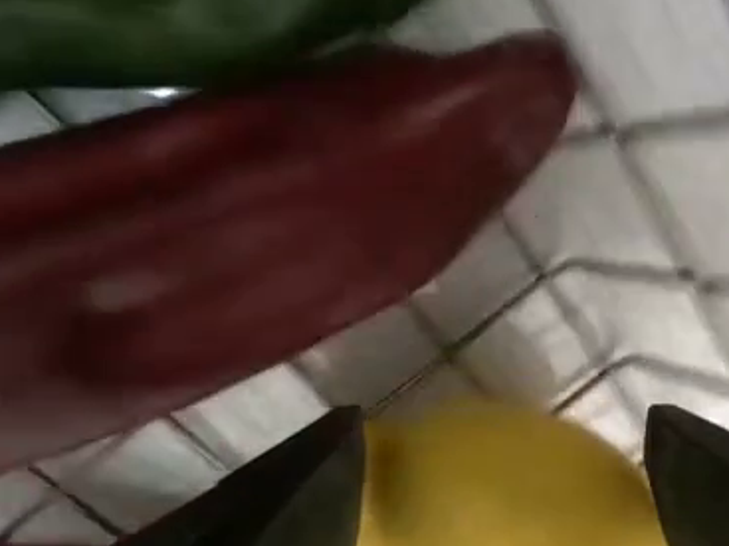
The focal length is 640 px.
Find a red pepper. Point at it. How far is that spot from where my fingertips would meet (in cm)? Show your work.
Where the fingertips would meet: at (505, 438), depth ≈ 11.0 cm
Red pepper: at (143, 252), depth ≈ 10.0 cm
Ahead = object depth − fingertip depth = 10.0 − 11.0 = -1.0 cm
Right of the fingertips ≈ -5.8 cm
Down from the fingertips ≈ -3.1 cm
Total distance = √(ahead² + right² + down²) = √((-1.0)² + (-5.8)² + (-3.1)²) = 6.7 cm
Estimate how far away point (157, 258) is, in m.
0.102
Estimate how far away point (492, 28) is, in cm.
12.1
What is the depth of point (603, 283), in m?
0.144
